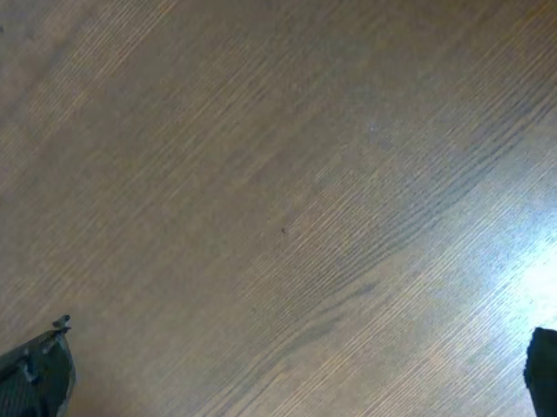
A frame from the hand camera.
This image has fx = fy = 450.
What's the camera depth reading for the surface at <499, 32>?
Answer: 34.4 cm from the camera.
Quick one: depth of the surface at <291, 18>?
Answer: 35.3 cm or so.
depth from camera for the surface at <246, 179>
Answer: Roughly 36.6 cm from the viewpoint.
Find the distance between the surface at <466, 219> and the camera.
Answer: About 35.7 cm.
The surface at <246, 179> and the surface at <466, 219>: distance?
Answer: I'd say 18.1 cm.
